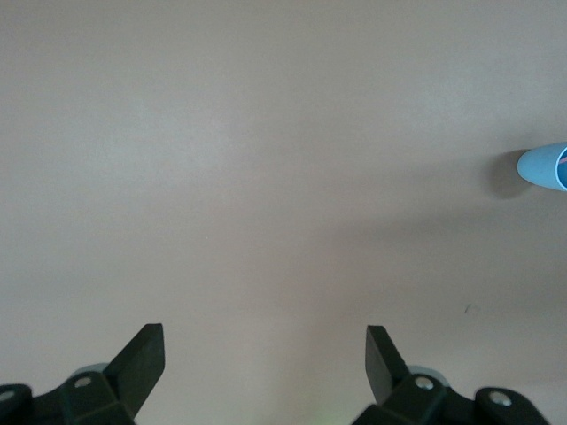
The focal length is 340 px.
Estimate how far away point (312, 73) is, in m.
0.57
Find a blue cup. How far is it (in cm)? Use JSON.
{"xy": [545, 166], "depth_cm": 51.7}
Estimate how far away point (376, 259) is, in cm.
61.7
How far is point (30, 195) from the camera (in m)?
0.60
